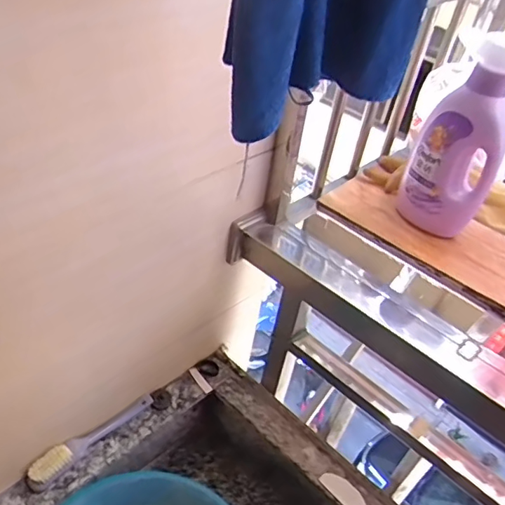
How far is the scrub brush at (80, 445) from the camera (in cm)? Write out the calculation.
Edges: (29, 490), (150, 395)
True size across the line of sight ≈ 24.4 cm
Size in the image = √((150 - 29)² + (490 - 395)²) = 154 px
Focal length ≈ 510 px
Depth = focal length · true size / size in the image = 510 · 24.4 / 154 = 80.8 cm
